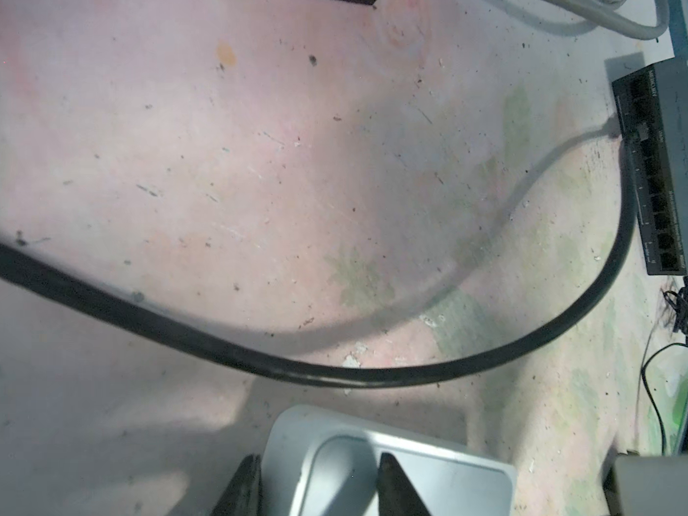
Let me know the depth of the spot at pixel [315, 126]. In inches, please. roughly 4.7 in
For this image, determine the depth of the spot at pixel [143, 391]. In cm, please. roughly 7.9 cm
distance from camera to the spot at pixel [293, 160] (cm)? roughly 11.2 cm
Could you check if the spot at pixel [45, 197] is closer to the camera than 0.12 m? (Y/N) Y
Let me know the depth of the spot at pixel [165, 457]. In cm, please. roughly 8.1 cm
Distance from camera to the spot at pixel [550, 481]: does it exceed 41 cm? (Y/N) N
